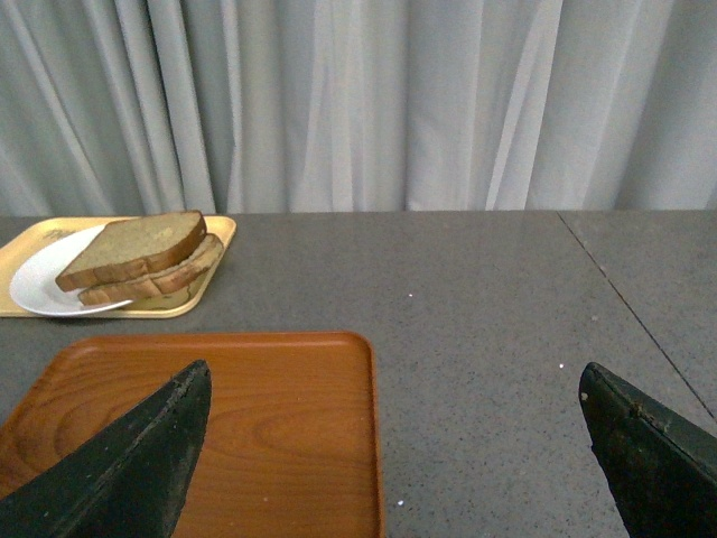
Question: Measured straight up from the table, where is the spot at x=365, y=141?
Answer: 11cm

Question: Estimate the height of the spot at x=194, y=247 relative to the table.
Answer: 6cm

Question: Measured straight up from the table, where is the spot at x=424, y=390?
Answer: 0cm

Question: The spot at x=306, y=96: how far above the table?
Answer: 18cm

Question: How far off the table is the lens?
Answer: 31cm

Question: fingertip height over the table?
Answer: 23cm

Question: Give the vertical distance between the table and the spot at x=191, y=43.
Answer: 24cm

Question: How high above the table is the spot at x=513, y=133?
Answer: 13cm

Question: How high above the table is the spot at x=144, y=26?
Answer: 26cm

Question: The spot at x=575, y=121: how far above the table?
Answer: 14cm

